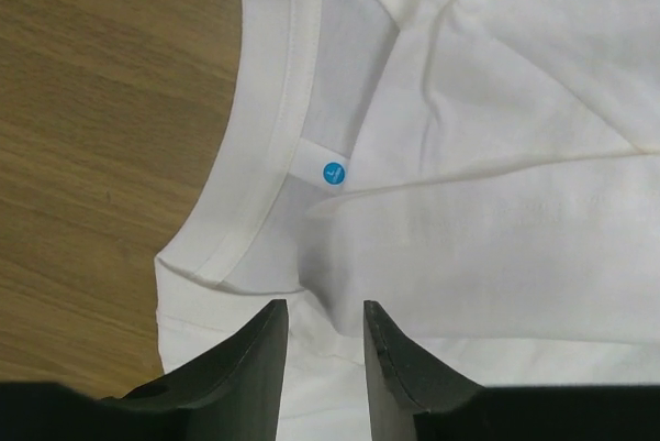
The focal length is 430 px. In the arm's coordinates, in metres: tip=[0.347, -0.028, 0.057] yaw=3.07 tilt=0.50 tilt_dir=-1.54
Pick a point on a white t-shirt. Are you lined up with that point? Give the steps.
White t-shirt: pixel (465, 157)
Where the gripper would land: (332, 265)
Gap right in the picture ≈ 0.052 m
Gap up in the picture ≈ 0.046 m
Picture right, in the arm's axes = (cos(yaw), sin(yaw)) = (cos(3.07), sin(3.07)) = (-0.997, 0.072)
Picture up, in the arm's axes = (-sin(yaw), cos(yaw)) = (-0.072, -0.997)
Move = gap right × picture right + gap up × picture up = 0.052 × (-0.997, 0.072) + 0.046 × (-0.072, -0.997) = (-0.055, -0.042) m
New position = tip + move = (0.347, -0.028) + (-0.055, -0.042) = (0.292, -0.070) m
Distance to move = √((-0.055)² + (-0.042)²) = 0.069 m
Lined up (within 0.02 m)? 0.069 ≥ 0.02, so no
